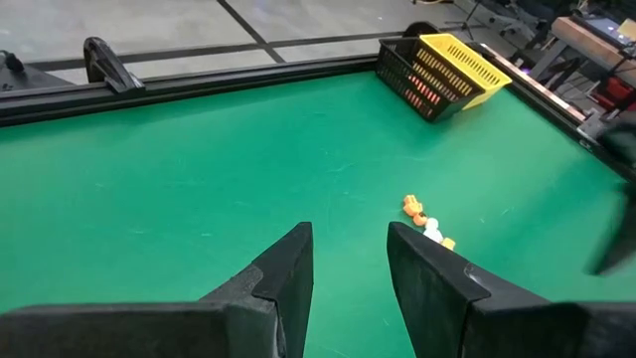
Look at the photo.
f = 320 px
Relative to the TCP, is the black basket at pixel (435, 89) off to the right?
Yes.
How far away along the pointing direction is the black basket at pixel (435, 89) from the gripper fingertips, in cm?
Approx. 37.3 cm.
